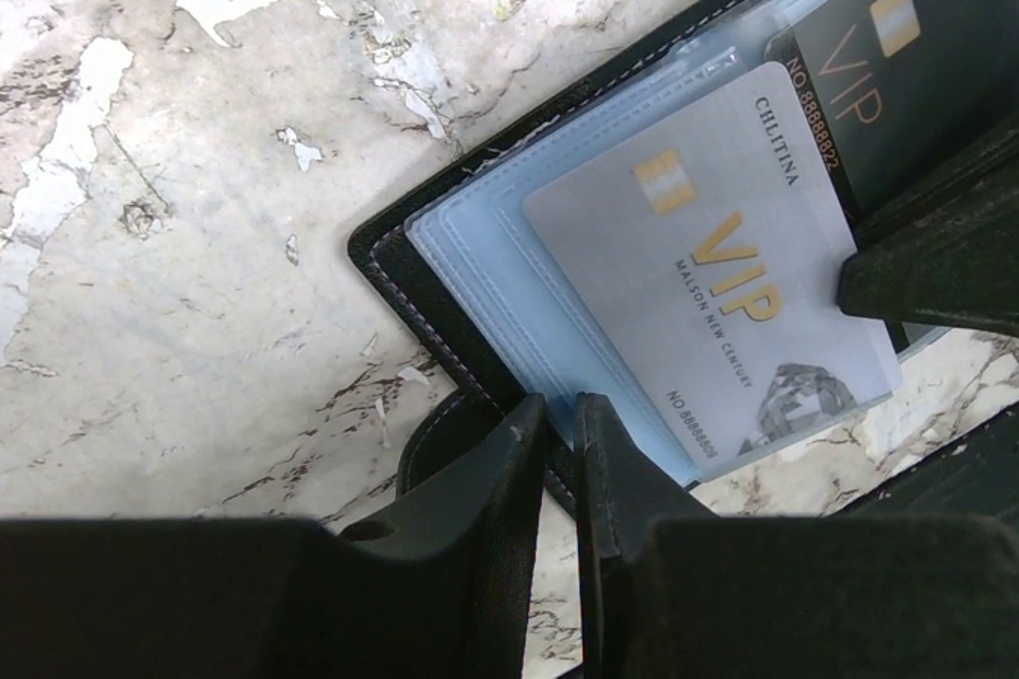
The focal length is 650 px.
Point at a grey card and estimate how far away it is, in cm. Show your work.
Pixel: (694, 231)
Opposite edges: (614, 344), (844, 219)
Size in pixels = √((844 - 614)² + (344 - 219)²) = 262 px
Real size ≈ 5.4 cm
Distance = focal length · real size / size in pixels = 650 · 5.4 / 262 = 13.4 cm
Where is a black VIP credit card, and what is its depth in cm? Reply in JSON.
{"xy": [906, 57], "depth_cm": 12.9}
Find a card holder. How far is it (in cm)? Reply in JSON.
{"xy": [387, 261], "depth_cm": 13.0}
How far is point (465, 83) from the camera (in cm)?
13.1
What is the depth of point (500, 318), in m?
0.137
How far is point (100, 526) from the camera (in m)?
0.034
